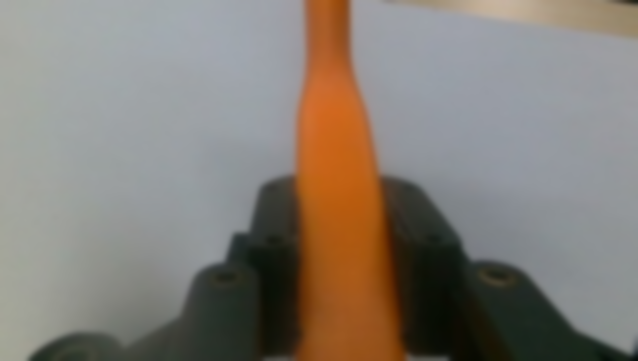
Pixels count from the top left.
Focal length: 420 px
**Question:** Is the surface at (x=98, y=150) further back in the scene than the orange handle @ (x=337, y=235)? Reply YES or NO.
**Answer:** YES

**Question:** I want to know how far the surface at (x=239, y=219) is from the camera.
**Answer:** About 7.5 inches from the camera.

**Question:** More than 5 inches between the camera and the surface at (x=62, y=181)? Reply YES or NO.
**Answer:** YES

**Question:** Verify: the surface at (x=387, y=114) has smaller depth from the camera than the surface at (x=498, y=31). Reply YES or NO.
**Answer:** YES

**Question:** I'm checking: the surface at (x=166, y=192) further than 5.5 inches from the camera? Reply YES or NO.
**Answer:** YES

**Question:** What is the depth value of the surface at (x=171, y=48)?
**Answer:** 11.1 inches, roughly.

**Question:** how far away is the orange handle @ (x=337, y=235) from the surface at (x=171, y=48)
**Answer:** Roughly 9.5 inches in a straight line.

